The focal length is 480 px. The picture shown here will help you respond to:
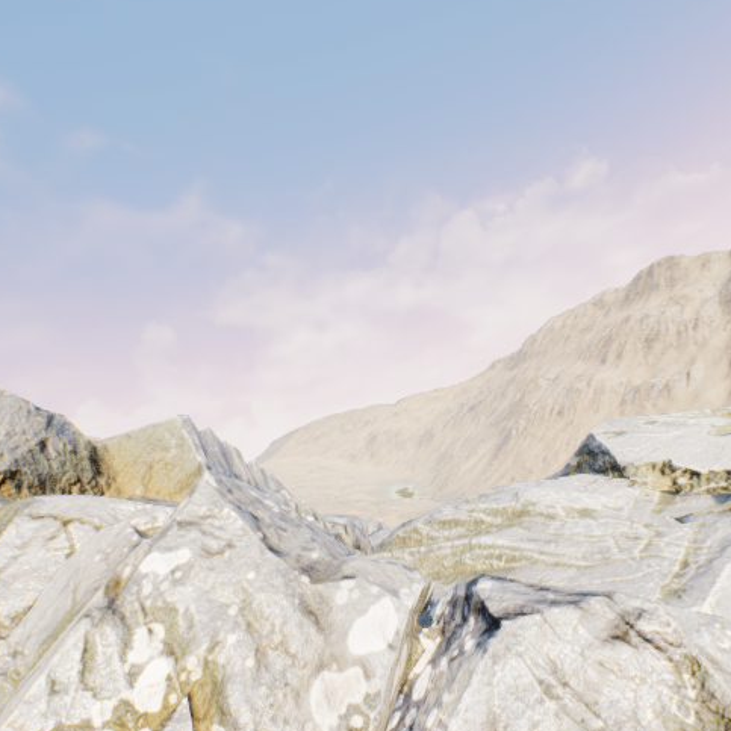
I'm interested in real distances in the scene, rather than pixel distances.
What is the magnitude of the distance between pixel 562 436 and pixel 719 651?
68.0 m

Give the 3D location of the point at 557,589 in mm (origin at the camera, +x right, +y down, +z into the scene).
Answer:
(2590, 3014, 6329)

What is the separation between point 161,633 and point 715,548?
10.1 m

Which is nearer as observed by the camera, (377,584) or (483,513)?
(377,584)

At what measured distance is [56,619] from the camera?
779cm

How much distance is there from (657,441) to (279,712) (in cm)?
1338

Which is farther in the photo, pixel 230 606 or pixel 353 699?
pixel 230 606

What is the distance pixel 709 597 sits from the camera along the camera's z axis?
776cm

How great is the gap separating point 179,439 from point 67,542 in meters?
6.67

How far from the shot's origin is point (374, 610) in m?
6.07

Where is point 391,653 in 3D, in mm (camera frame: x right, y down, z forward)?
(319, 3366, 5637)

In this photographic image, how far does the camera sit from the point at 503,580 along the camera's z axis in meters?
6.88

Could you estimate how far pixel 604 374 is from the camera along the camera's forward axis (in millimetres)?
75911

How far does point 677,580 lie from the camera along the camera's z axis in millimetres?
8844

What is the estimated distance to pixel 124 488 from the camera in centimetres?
1723

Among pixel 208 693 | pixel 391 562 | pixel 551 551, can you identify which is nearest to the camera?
pixel 208 693

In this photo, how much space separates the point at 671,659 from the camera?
5.13 meters

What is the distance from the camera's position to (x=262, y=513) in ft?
30.3

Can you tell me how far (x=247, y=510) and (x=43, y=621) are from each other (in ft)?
11.1

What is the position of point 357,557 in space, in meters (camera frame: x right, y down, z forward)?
(-0.10, 3.34, 8.38)

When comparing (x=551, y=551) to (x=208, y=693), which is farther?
(x=551, y=551)

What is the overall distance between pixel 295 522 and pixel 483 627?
4.28 m

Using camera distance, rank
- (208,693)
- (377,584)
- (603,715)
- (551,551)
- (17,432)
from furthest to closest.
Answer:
(17,432) → (551,551) → (377,584) → (208,693) → (603,715)
